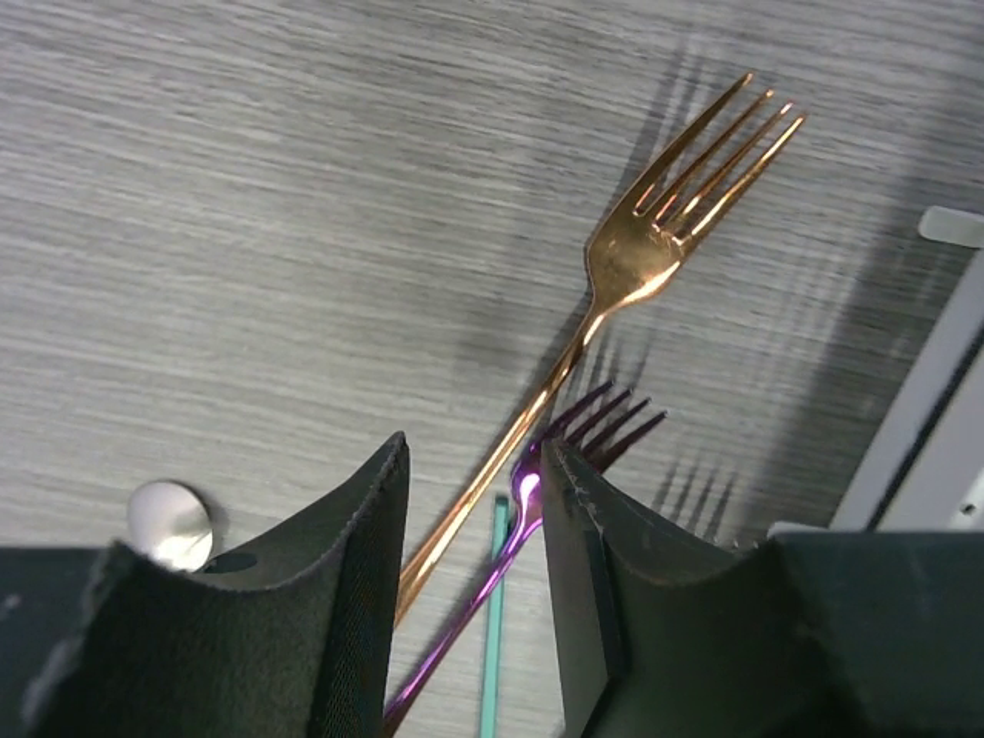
> From the fingertips, how far forward (along the gripper axis) is the fork near (654, 229)? Round it.
Roughly 4 centimetres.
> To get my fingers lined up with the fork near (654, 229), which way and how far do I move sideways? Round it.
Roughly 4 centimetres to the right.
> Is the gap between the fingertips and the teal stick smaller than 3 centimetres?
no
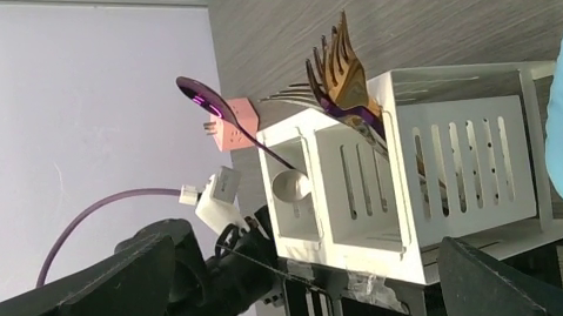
> From the fingertips, how far forward (along the gripper axis) is the purple spoon near (194, 89)? Round it.
Roughly 20 centimetres.
> To get my fingers lined up with the purple spoon near (194, 89), which way and how far do I move sideways? Round it.
Roughly 9 centimetres to the left.
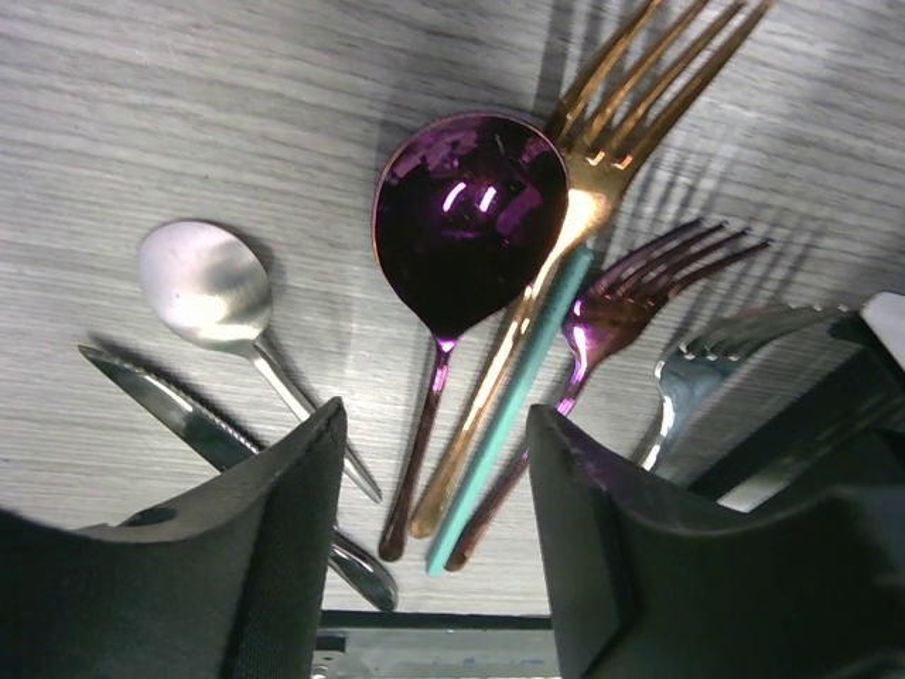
> From the fingertips, how far forward (along the gripper axis) is the fork near (604, 152)? Round it.
Roughly 2 centimetres.
> To get my fingers lined up with the spoon near (205, 286), which way and how far do I move sideways? Round it.
Roughly 5 centimetres to the left.
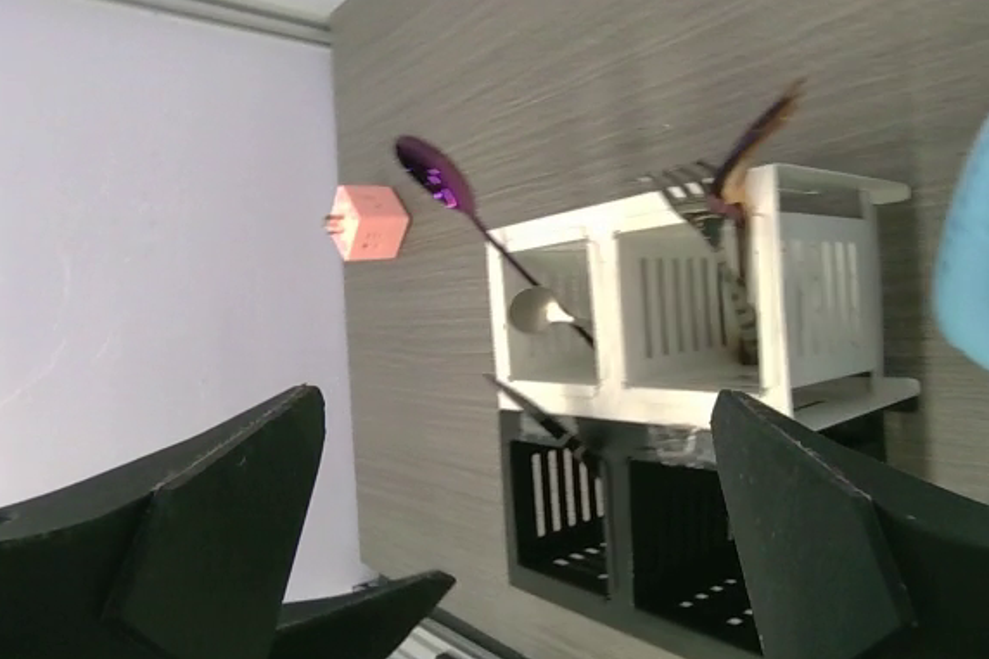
> From the fingertips, how far forward (along the gripper axis) is the purple spoon? Round it.
Roughly 22 centimetres.
> To get my fingers lined up with the purple spoon, which way and how far do I move sideways? Round it.
Roughly 5 centimetres to the left.
